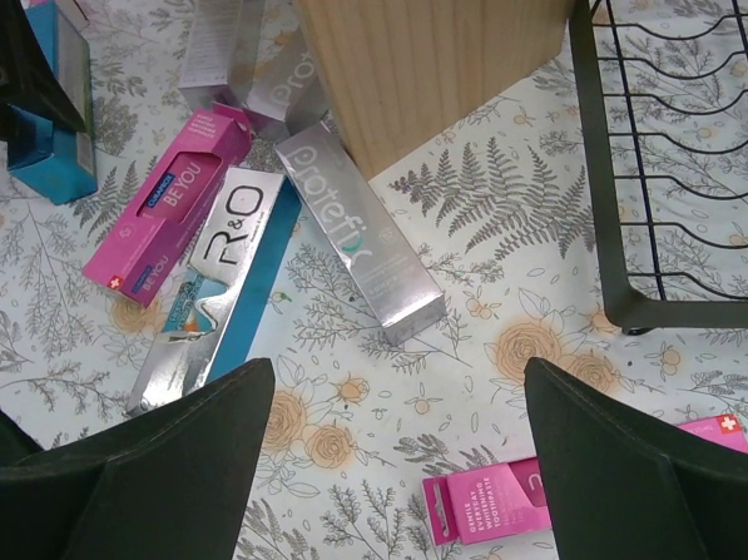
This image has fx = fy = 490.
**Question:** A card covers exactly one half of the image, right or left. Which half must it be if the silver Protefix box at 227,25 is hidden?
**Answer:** left

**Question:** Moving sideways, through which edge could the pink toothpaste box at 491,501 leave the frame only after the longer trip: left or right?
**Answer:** left

